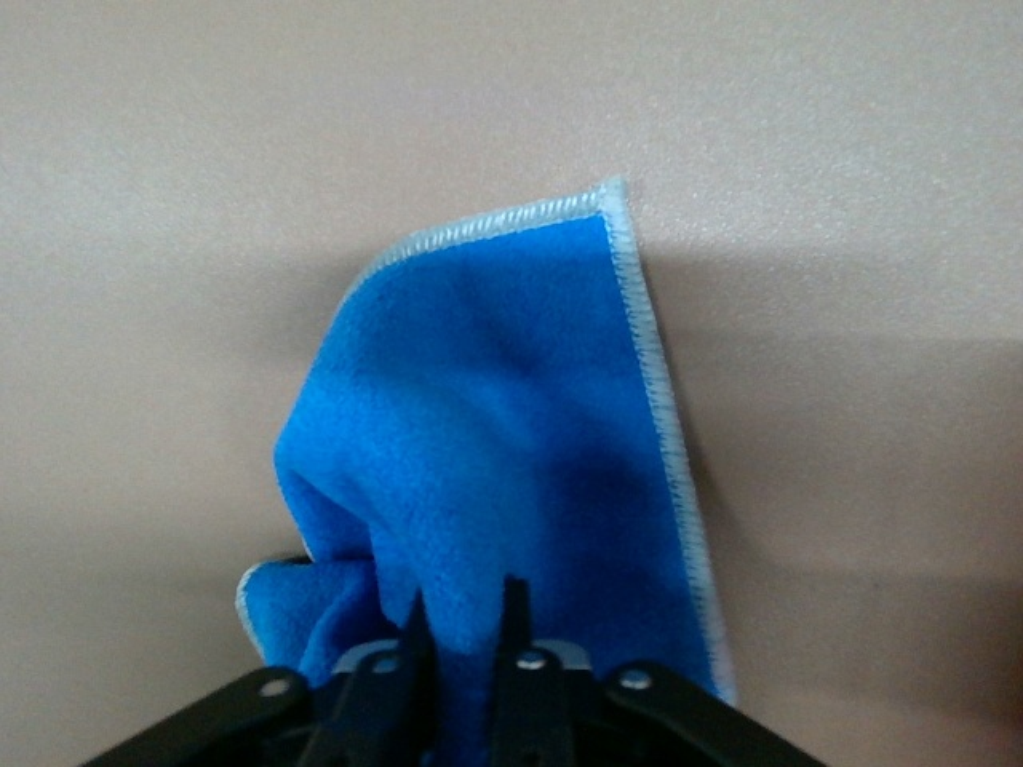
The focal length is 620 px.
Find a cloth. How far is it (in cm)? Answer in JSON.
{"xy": [481, 432], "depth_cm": 14.3}
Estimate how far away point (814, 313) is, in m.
0.151
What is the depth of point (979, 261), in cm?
14.1
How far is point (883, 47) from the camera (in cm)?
13.6
